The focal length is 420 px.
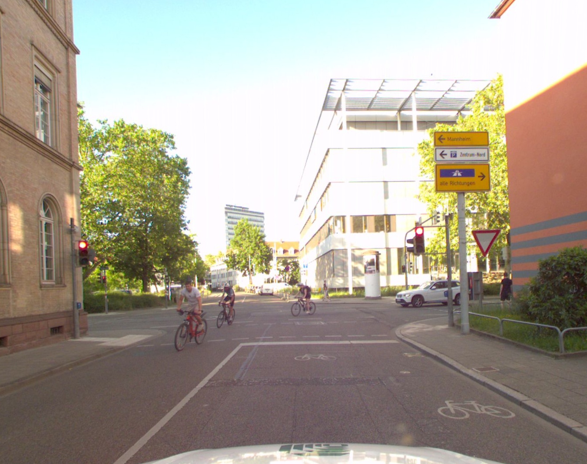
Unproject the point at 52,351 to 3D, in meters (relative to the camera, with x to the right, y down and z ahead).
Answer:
(-6.26, 3.10, 10.96)

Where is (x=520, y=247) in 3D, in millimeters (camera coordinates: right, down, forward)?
(8966, 611, 16252)

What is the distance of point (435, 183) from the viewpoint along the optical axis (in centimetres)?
1087

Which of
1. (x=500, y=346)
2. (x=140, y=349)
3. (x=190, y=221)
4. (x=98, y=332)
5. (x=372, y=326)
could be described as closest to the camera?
(x=500, y=346)

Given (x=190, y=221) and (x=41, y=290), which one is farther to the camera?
(x=190, y=221)

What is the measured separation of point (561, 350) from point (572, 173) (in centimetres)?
849

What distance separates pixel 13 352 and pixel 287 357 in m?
7.23

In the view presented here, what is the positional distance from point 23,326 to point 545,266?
13.0 m

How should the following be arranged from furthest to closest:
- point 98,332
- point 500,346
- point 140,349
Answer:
point 98,332
point 140,349
point 500,346

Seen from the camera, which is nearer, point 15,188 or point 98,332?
point 15,188

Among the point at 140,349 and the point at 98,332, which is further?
the point at 98,332

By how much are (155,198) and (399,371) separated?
30016 mm

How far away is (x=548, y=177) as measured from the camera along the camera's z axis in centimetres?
1473

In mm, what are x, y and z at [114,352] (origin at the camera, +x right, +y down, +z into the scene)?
(-4853, 3261, 11401)

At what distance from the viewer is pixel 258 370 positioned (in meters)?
7.49

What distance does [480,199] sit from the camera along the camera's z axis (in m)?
34.5

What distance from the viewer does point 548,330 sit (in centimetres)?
916

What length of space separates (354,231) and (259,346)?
4248 cm

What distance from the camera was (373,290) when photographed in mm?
35576

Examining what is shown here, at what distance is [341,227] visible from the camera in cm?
4815

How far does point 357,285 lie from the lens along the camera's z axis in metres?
46.6

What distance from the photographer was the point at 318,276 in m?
61.7

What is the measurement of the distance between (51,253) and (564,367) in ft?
47.2
